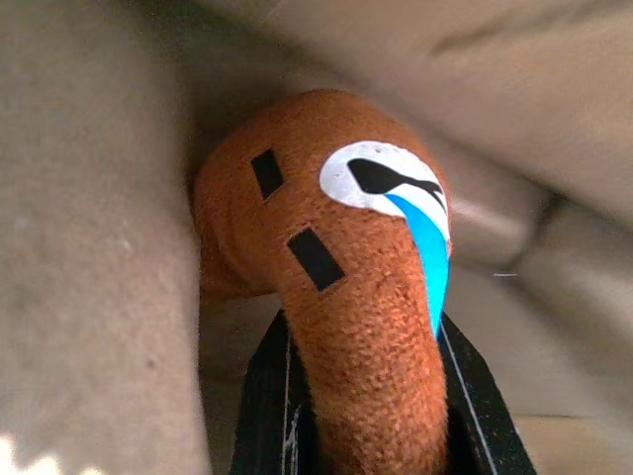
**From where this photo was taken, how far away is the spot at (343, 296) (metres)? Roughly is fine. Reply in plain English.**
0.06 meters from the camera.

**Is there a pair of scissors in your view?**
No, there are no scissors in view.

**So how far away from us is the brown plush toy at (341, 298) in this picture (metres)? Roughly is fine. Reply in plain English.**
It's 0.06 meters away.

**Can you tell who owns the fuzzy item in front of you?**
I can't tell from the photo.

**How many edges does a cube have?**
12 edges

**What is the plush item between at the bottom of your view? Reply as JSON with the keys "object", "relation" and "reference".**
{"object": "brown plush item", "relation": "between", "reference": "black gripper fingers"}

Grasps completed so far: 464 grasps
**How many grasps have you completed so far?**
464 grasps

